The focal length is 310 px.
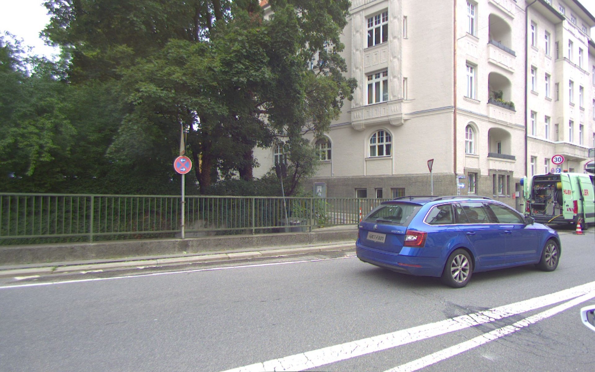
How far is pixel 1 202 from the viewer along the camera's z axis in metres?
10.7

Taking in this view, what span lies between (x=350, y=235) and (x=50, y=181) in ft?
37.1

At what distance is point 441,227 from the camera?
4914 millimetres

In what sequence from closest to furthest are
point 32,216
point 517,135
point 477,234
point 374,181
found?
point 477,234 → point 32,216 → point 374,181 → point 517,135

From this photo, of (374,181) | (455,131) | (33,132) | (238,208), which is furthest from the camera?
(374,181)

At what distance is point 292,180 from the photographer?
51.4 feet

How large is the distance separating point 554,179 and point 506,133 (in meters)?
9.94

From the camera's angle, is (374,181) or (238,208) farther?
(374,181)

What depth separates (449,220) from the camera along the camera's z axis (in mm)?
6252

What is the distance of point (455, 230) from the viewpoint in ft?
16.3

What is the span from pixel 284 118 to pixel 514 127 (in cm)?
2132

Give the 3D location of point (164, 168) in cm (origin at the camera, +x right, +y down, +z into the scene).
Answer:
(-564, -77, 1271)

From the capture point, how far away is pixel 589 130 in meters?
33.5

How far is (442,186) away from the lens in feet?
62.0

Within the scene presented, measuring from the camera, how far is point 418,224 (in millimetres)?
4804

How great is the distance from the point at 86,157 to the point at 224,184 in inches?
217

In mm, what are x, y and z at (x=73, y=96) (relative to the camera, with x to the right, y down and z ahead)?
(-8434, -3285, 11381)

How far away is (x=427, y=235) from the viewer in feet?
15.6

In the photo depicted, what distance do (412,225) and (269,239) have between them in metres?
4.44

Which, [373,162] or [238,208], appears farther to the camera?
[373,162]

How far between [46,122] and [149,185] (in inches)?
156

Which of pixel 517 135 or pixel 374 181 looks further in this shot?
pixel 517 135

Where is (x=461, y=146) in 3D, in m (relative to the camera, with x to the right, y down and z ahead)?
(10.31, -2.54, 19.44)
